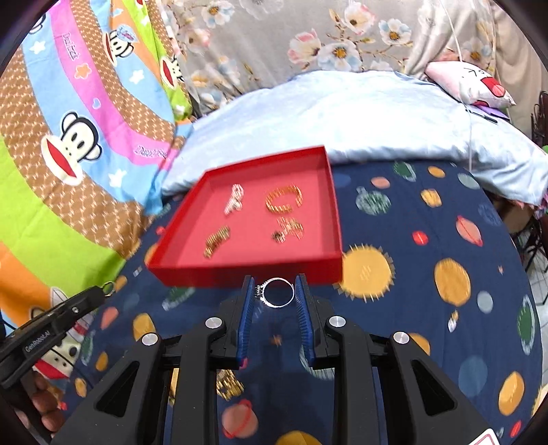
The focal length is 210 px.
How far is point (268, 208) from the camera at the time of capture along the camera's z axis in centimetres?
33.1

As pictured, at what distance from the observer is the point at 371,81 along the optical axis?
2.317ft

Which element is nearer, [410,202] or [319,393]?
[319,393]

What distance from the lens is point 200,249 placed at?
1.019 feet

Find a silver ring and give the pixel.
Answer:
(278,291)

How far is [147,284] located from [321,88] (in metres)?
0.937

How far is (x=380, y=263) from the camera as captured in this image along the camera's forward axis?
212 millimetres

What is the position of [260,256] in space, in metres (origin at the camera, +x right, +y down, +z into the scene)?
(-0.018, 0.033, 0.268)

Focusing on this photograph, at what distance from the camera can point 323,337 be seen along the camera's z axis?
0.242ft

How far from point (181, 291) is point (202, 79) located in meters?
1.144

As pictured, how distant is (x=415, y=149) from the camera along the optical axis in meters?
0.310

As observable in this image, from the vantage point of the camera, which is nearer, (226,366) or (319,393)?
(226,366)

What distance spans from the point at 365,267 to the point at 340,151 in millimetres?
227

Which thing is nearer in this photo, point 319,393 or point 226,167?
point 319,393

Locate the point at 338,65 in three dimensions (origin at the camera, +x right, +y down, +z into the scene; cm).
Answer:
(31.6, -82.7, 78.9)

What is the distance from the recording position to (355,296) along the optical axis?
19.5 centimetres

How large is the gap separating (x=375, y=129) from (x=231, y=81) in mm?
911

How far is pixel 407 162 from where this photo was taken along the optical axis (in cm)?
32.9
